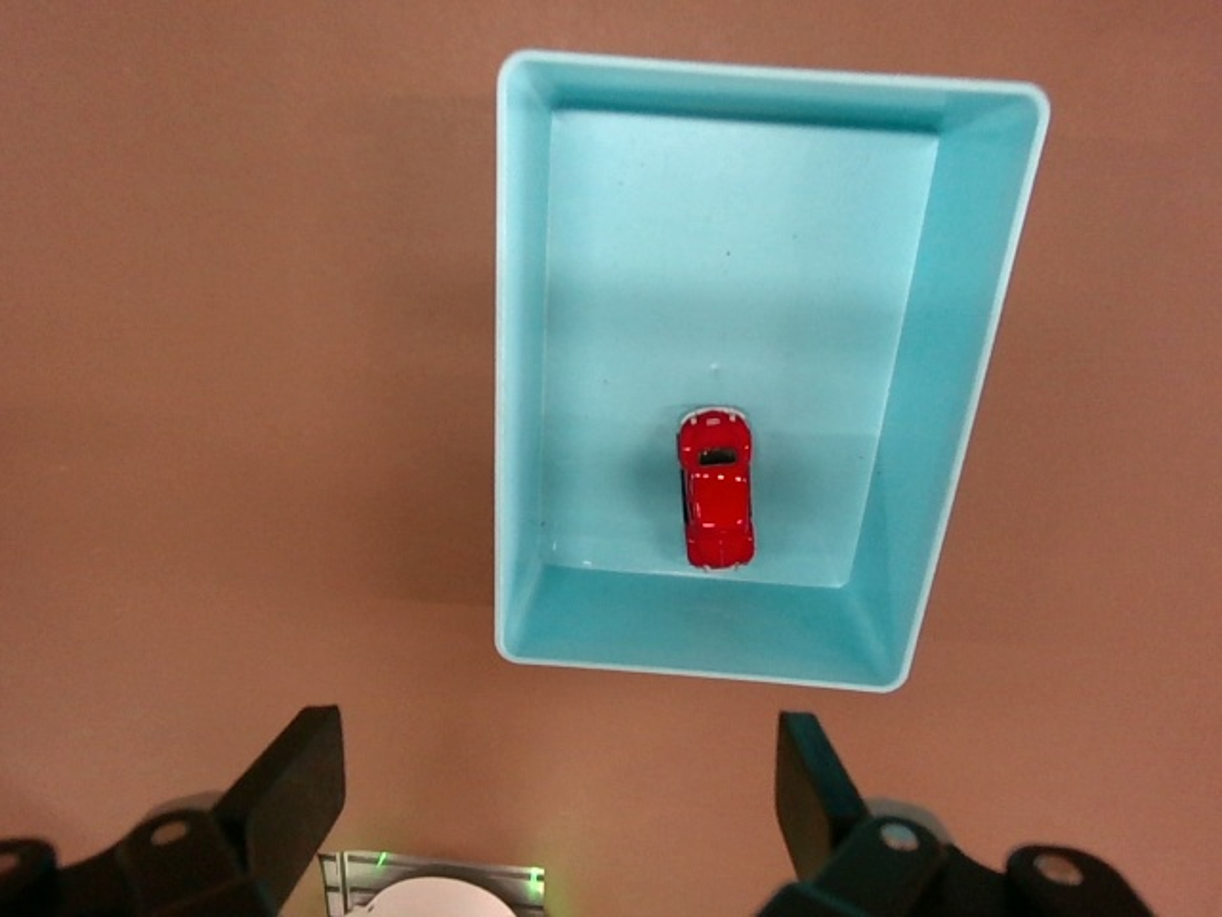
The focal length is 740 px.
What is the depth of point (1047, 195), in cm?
42.3
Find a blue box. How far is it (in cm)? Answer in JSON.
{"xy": [783, 247], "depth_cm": 43.9}
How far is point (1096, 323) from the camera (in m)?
0.45
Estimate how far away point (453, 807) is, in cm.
61.4
